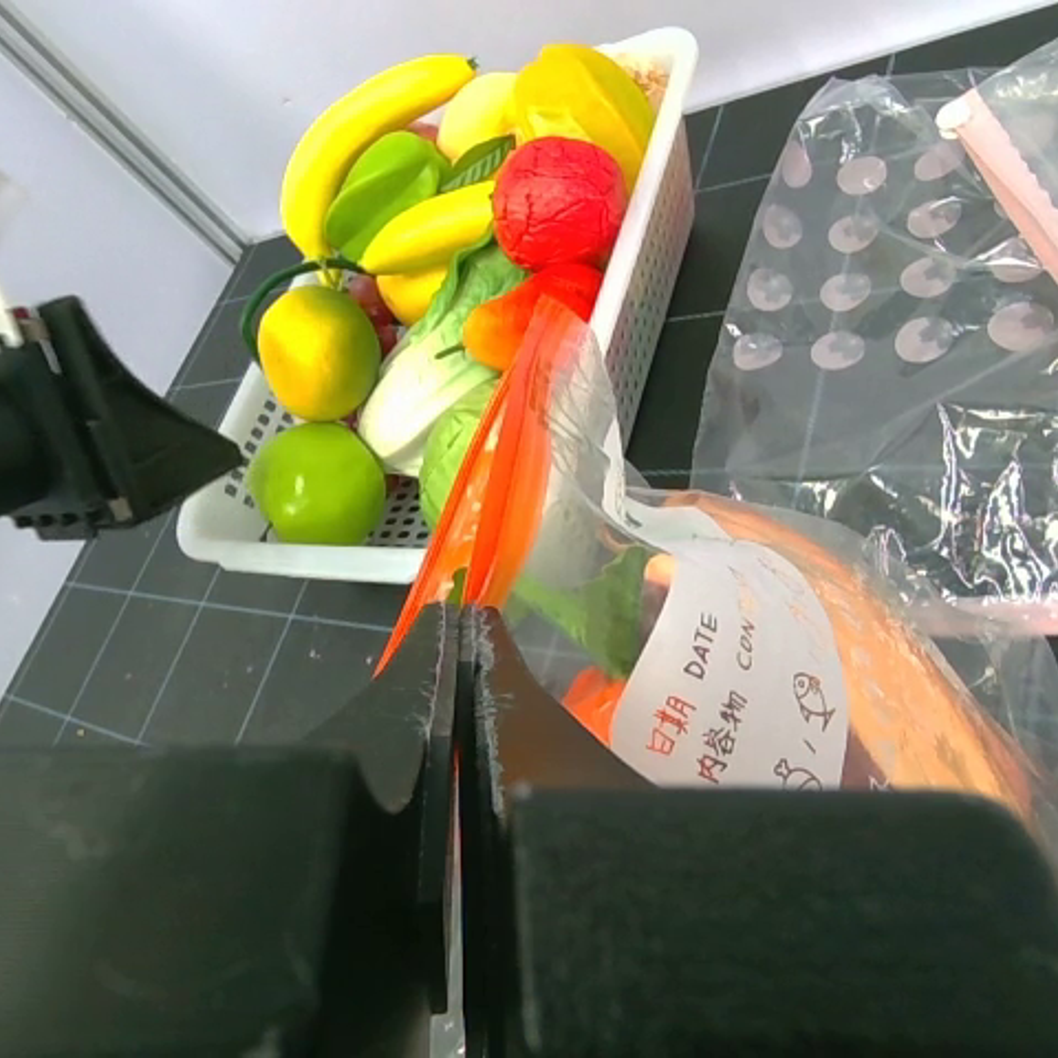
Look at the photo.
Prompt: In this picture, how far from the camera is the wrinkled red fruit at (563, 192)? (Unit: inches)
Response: I'd say 16.3 inches.

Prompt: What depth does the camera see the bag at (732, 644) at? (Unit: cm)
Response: Roughly 16.3 centimeters.

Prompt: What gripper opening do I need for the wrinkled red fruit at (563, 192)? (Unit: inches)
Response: Somewhere near 2.5 inches.

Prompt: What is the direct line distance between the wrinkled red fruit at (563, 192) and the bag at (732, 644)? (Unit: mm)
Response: My estimate is 312 millimeters.

